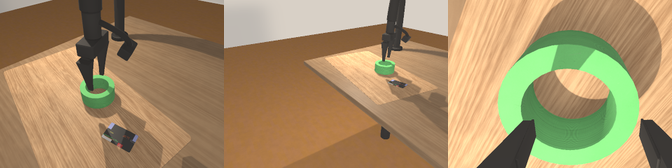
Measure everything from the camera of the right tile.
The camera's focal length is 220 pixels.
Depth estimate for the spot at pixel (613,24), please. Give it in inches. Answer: ~7.3 inches.
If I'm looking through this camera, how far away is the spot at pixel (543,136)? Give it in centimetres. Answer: ~19.3 centimetres.
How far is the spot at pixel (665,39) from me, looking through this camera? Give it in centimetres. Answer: ~18.5 centimetres.
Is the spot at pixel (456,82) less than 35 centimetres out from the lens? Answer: Yes.
